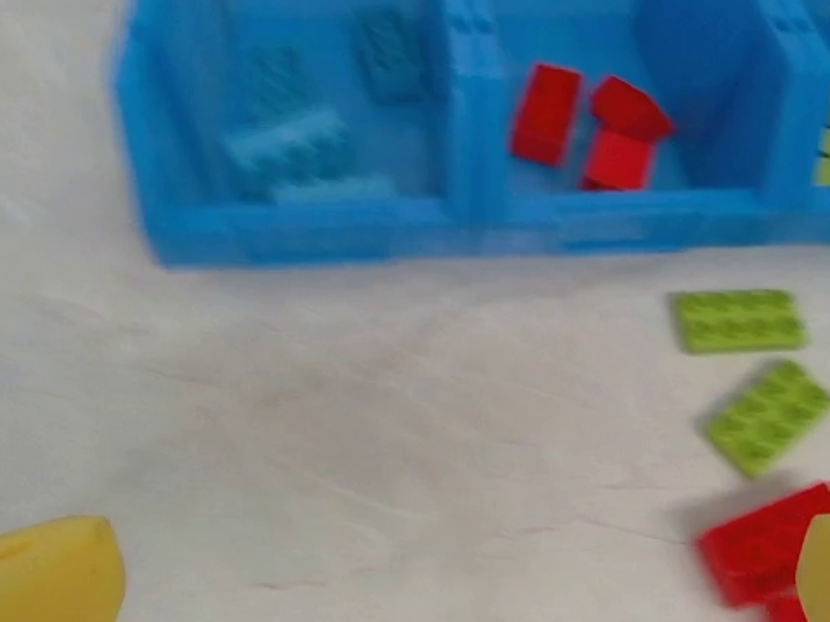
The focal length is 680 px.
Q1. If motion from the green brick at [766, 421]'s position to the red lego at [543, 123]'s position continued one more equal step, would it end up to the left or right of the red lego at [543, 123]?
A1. Left.

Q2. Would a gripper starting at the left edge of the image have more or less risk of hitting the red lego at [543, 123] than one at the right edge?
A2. Less.

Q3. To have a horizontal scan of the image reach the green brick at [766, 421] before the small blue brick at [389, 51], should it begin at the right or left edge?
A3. Right.

